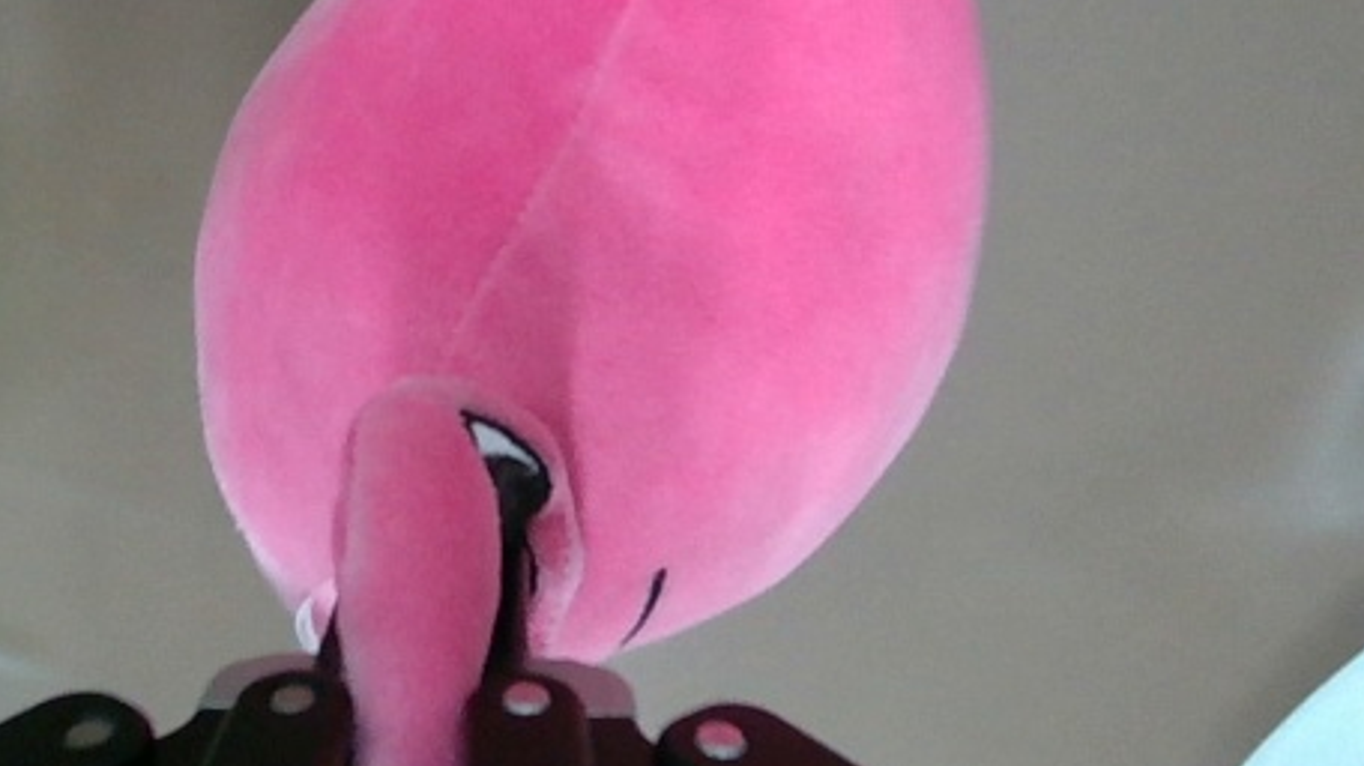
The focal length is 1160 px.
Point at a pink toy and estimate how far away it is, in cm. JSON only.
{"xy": [605, 181], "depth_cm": 15.8}
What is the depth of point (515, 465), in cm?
14.1
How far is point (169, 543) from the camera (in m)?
0.820
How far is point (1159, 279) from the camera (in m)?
0.552
